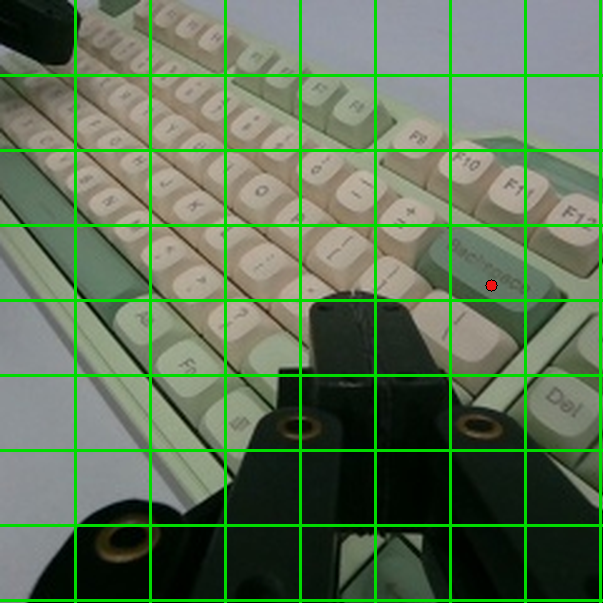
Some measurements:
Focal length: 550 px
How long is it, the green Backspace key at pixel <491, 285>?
Roughly 3.6 centimetres.
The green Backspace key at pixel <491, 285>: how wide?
Roughly 1.8 centimetres.
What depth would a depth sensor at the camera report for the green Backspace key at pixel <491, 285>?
Roughly 14.3 centimetres.
